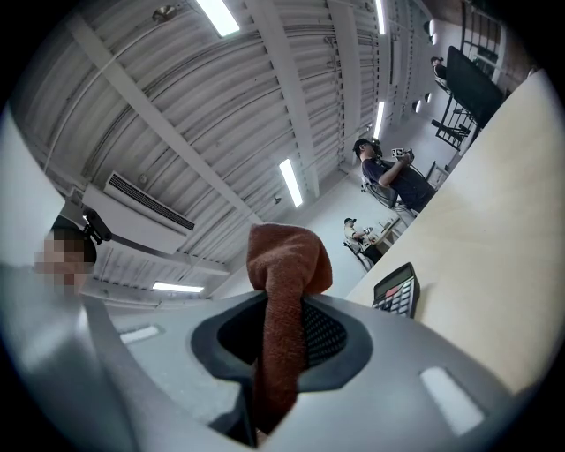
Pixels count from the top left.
Need the camera-distance difference: pixel (302, 212) minus pixel (380, 241). In metres, please.
=> 1.72 m
Need the camera-distance difference: pixel (243, 249) minus pixel (185, 201). In metres, please.
=> 2.02 m
Need the camera-distance difference: pixel (319, 178) minus pixel (282, 190). In metres, please.
=> 0.63 m
Guess how far pixel (288, 178) is from the lens. In metres, please.
=> 2.19 m
Taking depth into account, what's the distance between pixel (319, 178) and pixel (288, 178) (metres)?
=> 2.07 m
